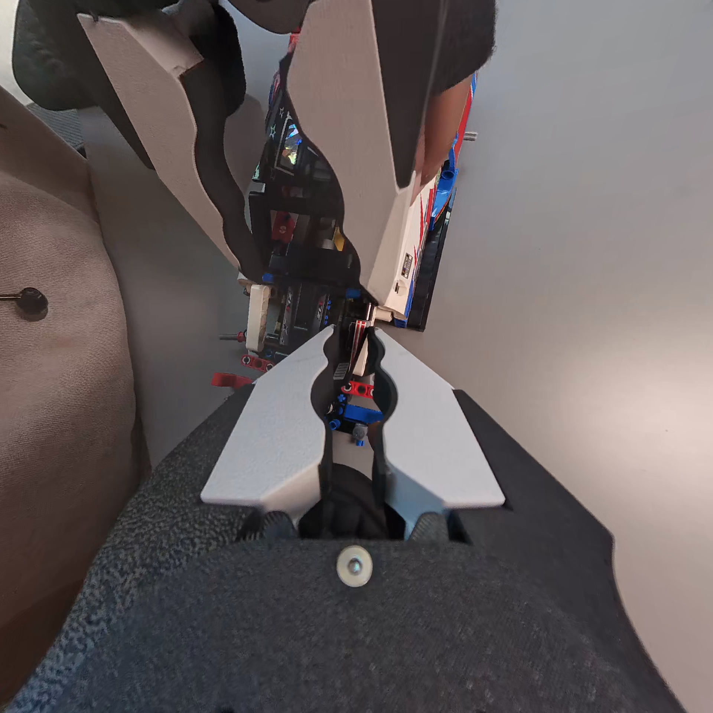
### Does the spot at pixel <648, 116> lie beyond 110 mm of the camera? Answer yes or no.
Yes.

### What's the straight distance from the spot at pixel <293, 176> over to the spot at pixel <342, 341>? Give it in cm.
8.2 cm.

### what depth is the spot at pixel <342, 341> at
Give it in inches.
6.1 in.

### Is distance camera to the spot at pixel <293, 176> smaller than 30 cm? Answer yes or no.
Yes.

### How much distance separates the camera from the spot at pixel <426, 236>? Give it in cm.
18.2 cm.

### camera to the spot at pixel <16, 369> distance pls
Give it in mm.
160 mm.

